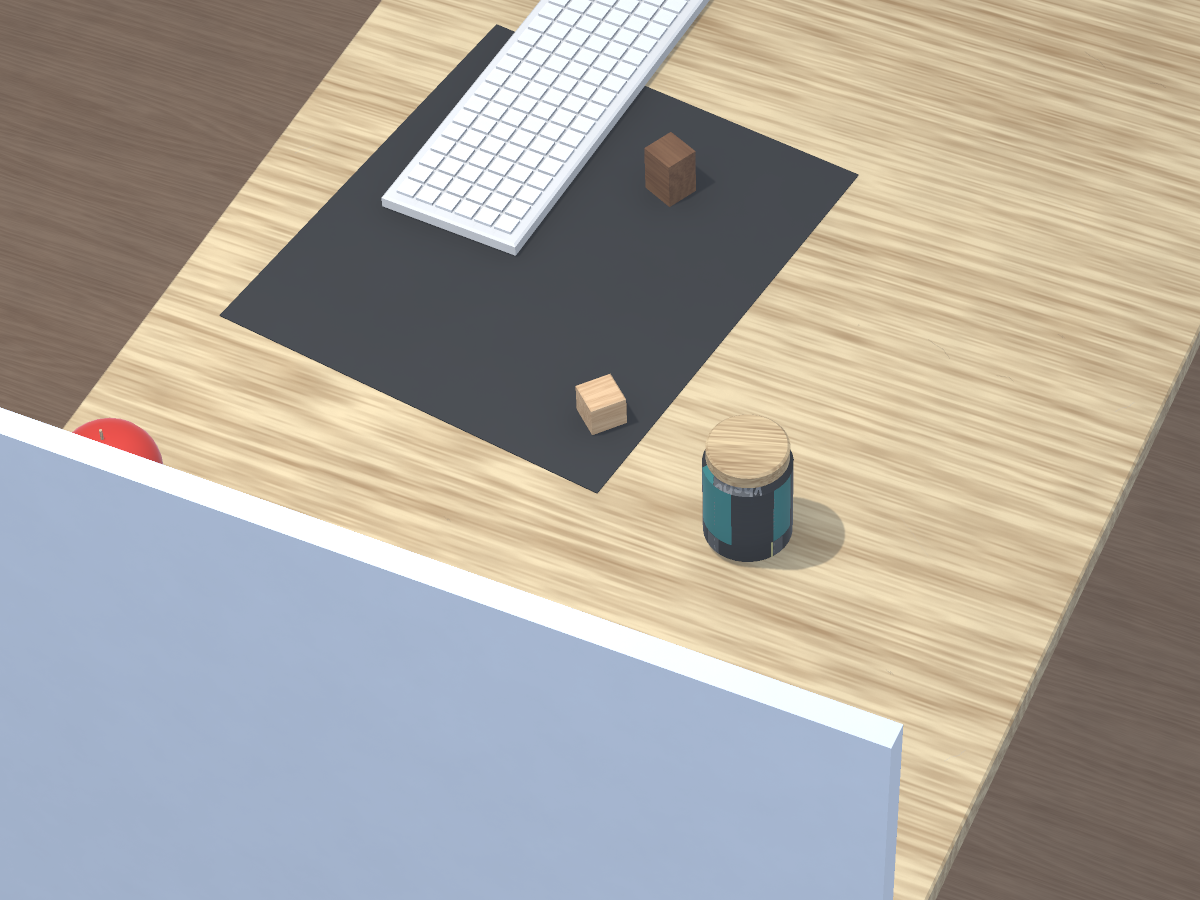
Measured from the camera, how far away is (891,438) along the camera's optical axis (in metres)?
2.72

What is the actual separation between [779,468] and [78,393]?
131.1cm

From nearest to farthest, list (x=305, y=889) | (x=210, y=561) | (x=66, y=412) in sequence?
(x=210, y=561) < (x=305, y=889) < (x=66, y=412)

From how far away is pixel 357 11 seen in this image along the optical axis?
4.07 m

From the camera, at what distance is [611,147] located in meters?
2.95

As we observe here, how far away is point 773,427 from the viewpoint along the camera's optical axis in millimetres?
2597

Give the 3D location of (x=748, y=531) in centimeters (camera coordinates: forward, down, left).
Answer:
(261.0, 6.2, -11.3)

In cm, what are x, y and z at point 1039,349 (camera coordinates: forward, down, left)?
(278.0, -8.2, -35.7)

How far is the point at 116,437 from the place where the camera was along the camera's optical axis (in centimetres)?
264.9

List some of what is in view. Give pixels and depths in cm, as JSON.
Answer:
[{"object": "keyboard", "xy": [537, 116], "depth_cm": 295.3}, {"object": "jar", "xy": [747, 488], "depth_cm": 257.9}]

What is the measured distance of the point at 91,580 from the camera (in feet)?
7.81

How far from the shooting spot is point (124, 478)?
226.7 centimetres

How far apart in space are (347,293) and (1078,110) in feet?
2.15

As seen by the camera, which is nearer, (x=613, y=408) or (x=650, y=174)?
(x=613, y=408)

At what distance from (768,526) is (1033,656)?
0.22m

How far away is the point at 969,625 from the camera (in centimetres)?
259.9

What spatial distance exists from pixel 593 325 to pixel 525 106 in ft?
0.82

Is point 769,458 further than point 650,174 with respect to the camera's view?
No
